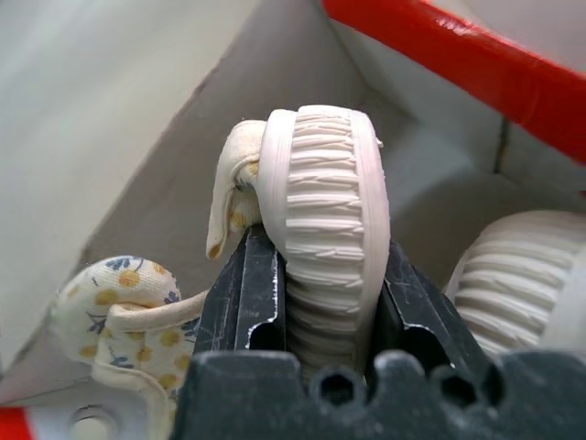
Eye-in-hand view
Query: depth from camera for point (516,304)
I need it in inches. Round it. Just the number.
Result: 3
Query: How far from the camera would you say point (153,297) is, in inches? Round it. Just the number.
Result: 4
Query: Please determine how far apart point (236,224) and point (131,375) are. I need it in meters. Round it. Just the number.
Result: 0.06
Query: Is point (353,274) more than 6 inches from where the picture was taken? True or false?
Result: false
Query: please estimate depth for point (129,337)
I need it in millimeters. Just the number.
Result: 107
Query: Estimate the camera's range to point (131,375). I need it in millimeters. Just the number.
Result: 112
